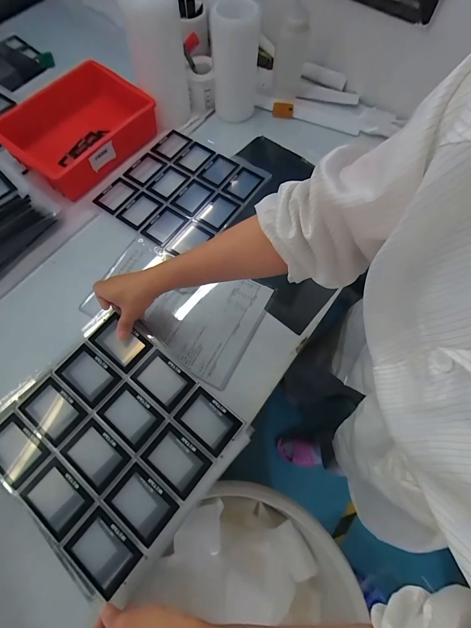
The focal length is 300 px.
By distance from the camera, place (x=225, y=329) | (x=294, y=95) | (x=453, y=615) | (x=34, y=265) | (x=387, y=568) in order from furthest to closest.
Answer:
1. (x=387, y=568)
2. (x=294, y=95)
3. (x=34, y=265)
4. (x=225, y=329)
5. (x=453, y=615)

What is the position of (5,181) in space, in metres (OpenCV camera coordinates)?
(-0.406, -0.234, 0.525)

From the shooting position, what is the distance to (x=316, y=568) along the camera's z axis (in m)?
0.673

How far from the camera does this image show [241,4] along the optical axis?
0.571 metres

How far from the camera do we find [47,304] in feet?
1.977

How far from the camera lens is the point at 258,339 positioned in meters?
0.551

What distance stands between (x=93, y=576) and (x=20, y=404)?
0.819 feet

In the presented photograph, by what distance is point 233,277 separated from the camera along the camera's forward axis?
42.1 cm

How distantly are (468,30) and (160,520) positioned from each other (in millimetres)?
1008

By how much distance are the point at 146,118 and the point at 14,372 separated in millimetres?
605

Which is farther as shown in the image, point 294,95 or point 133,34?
point 294,95

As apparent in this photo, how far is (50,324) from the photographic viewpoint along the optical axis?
61.3cm

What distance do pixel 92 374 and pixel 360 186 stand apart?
1.447ft

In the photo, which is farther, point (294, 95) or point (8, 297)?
point (294, 95)

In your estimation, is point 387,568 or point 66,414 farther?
point 387,568

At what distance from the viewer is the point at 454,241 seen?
0.219 meters

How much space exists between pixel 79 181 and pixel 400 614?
31.92 inches

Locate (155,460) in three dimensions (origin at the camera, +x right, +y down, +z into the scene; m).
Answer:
(-0.113, 0.207, 0.431)

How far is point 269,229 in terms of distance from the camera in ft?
1.123

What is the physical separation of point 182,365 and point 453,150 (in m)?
0.448

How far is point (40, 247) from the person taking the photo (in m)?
0.626

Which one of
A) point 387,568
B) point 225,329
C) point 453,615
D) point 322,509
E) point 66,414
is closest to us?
point 453,615

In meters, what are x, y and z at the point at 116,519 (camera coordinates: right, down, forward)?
(-0.158, 0.273, 0.404)
